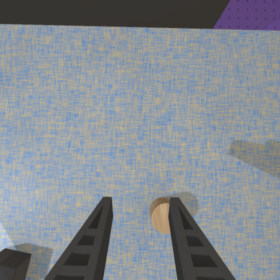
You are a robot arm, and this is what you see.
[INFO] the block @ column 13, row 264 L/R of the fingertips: left
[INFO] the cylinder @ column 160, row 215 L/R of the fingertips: right
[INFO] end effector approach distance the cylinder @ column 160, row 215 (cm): 7.0
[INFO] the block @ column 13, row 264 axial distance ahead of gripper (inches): 1.7
